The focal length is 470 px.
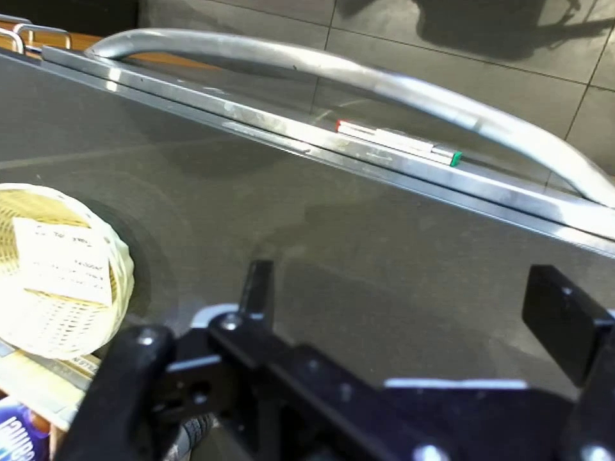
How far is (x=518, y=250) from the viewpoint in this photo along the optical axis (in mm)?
302

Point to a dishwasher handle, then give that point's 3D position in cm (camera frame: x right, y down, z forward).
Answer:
(392, 84), at (7.2, -12.4, 39.5)

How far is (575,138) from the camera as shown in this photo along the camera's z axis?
1.03 metres

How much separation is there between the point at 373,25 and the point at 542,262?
99.3cm

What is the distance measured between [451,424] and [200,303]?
1.195 feet

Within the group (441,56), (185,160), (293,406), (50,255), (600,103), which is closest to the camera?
(293,406)

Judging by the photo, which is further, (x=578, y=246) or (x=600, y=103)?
(x=600, y=103)

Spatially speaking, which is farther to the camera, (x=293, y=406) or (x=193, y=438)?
(x=193, y=438)

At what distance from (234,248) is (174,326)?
0.11m

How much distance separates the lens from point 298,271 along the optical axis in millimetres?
375

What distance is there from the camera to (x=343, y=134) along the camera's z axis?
38.2 centimetres

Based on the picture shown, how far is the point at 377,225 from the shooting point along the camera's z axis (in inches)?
13.30

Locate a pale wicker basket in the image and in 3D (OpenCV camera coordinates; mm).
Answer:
(126, 269), at (-161, 35, 423)

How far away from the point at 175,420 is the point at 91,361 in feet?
1.42

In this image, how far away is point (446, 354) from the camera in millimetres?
340

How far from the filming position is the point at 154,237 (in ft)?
1.41

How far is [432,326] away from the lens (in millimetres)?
339

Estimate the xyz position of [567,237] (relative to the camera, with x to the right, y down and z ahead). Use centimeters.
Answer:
(16.4, 0.5, 29.3)

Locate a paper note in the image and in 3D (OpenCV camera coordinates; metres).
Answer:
(65,262), at (-0.242, 0.032, 0.474)

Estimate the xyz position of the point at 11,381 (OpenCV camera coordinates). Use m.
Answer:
(-0.278, 0.143, 0.447)
